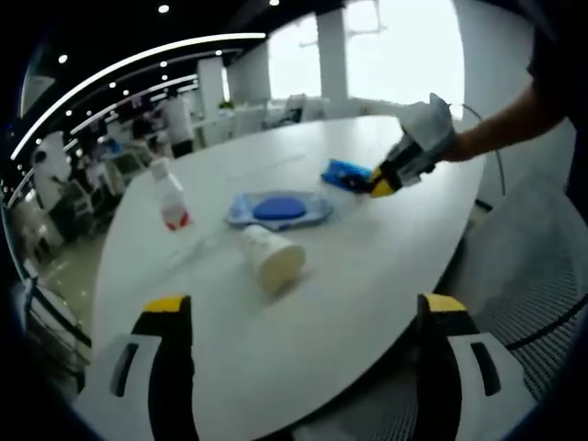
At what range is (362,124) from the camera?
50.21 inches

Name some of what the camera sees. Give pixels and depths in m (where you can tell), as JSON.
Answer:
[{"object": "paper cup", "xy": [273, 257], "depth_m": 0.224}, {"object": "small water bottle", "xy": [171, 195]}, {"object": "white table", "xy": [367, 276], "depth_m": 0.259}, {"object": "blue packet", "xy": [344, 174]}, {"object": "blue disc", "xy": [278, 209], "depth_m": 0.385}]

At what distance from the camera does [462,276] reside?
226mm

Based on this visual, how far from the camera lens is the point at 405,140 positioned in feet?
0.881

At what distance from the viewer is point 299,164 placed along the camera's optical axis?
622mm

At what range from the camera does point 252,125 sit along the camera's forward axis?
1.646 metres

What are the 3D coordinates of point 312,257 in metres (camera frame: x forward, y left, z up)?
(0.298, -0.016, -0.064)

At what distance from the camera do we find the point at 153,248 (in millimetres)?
325

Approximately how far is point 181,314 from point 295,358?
15.7 cm

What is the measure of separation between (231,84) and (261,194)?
628.6 centimetres

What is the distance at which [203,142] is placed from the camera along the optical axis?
8.835 ft

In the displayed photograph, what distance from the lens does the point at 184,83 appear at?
3.868 meters

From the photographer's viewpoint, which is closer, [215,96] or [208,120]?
[208,120]

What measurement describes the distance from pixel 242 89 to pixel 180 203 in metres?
5.847

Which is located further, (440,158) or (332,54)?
(332,54)

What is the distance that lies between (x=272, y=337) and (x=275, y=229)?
0.647ft

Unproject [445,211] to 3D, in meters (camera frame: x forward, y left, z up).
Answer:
(0.366, -0.331, 0.011)

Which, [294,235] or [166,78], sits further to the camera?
[166,78]
